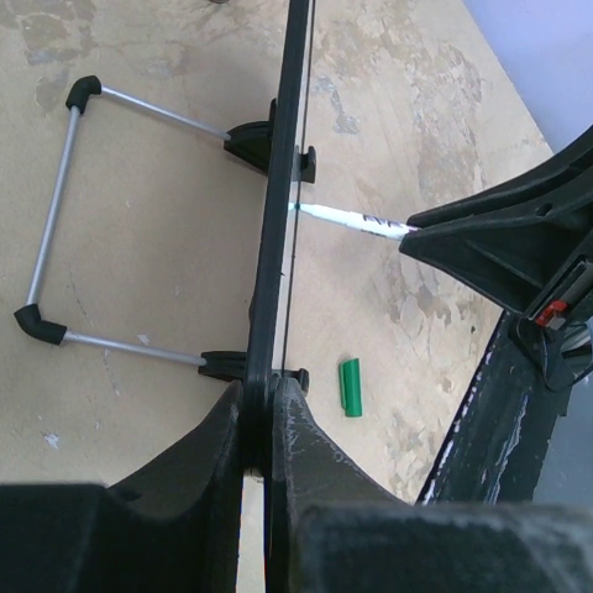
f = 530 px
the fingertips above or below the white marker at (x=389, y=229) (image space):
Below
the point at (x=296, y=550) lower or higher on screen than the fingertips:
Lower
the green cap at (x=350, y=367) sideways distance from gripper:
Right 2 in
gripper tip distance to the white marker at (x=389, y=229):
7 in
